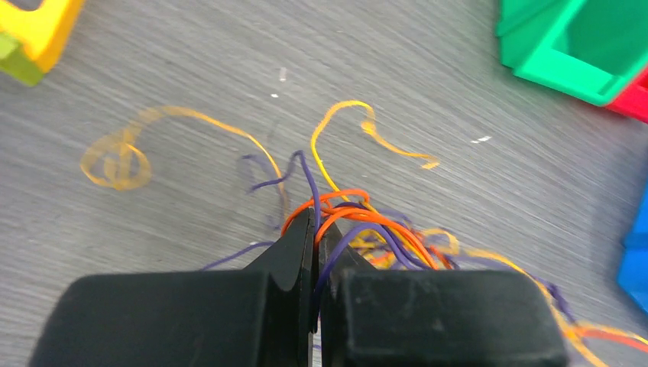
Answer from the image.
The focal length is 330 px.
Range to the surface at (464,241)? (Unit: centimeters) 27.4 cm
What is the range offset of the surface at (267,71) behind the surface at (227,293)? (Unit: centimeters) 19.6 cm
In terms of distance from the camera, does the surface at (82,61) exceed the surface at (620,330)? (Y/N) N
